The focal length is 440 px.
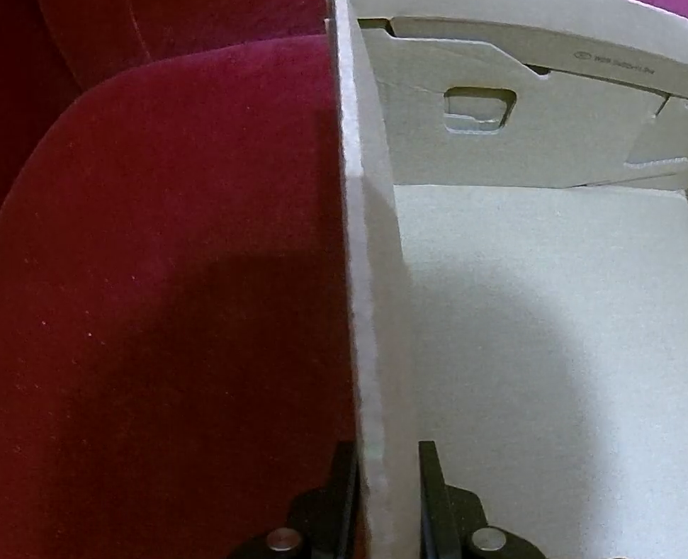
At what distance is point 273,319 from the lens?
0.189 metres

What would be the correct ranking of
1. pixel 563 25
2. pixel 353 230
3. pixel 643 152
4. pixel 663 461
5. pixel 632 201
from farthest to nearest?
1. pixel 632 201
2. pixel 643 152
3. pixel 663 461
4. pixel 563 25
5. pixel 353 230

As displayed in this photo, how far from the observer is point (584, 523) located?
0.138 meters

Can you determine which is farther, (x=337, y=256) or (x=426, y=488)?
(x=337, y=256)

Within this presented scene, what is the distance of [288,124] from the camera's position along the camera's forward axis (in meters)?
0.253

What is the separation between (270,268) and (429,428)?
0.332 ft

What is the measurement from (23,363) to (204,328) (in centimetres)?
11.4

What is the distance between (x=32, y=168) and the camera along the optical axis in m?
0.266

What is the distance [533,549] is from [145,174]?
0.868 feet

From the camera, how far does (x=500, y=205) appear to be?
0.680ft

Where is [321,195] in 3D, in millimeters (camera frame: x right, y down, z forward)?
(-12, -43, 222)

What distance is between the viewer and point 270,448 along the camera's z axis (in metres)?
0.161

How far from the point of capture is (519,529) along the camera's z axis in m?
0.141

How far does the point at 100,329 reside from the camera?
0.633 ft

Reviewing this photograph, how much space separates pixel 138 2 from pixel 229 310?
0.281 meters

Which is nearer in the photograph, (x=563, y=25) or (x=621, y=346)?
(x=563, y=25)

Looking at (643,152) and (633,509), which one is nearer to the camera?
(633,509)

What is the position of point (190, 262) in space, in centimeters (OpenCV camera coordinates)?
(-7.6, -1.0, 20.7)

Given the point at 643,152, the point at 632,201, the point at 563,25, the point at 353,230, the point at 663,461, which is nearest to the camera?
the point at 353,230

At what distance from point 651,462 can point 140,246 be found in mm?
273

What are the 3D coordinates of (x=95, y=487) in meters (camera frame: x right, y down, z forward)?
(-0.114, 0.087, 0.155)

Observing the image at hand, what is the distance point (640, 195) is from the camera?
21.0 cm

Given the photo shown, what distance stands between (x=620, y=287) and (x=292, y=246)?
16.2 centimetres
